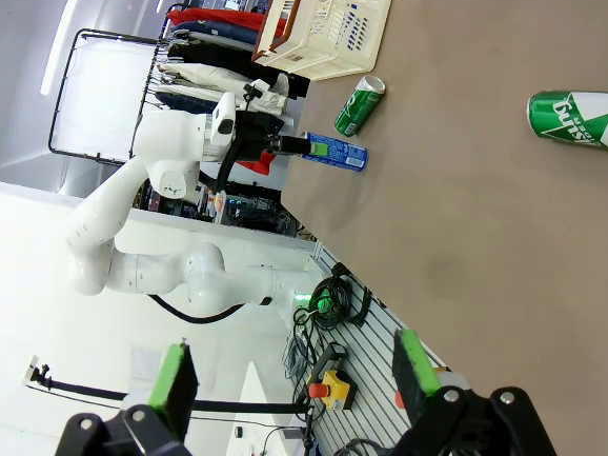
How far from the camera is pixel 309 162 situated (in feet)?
3.375

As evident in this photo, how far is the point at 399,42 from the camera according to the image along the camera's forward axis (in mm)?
675

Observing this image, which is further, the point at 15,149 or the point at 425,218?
the point at 15,149

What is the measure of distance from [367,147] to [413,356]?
65.8 cm

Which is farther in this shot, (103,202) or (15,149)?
(15,149)

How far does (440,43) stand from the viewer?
0.552 meters

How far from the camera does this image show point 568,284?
1.004 feet

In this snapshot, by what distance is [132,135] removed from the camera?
2.547 m

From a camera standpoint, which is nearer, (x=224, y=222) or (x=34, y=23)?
(x=34, y=23)

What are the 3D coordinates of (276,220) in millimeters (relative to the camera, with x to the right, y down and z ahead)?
(-296, -78, 4012)

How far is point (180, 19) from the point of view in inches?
71.60

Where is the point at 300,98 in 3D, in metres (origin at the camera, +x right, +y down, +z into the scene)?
(-0.022, -0.780, 2.194)

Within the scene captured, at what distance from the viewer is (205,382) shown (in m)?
2.316

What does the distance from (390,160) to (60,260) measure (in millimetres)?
1946

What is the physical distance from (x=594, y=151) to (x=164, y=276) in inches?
37.66

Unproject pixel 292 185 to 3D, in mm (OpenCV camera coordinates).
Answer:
(-33, -125, 1120)

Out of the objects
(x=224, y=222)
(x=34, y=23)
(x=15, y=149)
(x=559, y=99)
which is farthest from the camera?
(x=224, y=222)

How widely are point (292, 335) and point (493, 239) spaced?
830mm

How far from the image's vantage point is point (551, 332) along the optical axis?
31.4cm

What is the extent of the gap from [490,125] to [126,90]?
269.0 centimetres

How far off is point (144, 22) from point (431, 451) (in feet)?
23.714

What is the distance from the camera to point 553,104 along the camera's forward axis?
0.961ft

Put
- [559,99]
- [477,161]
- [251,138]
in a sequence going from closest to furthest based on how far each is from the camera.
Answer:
[559,99], [477,161], [251,138]
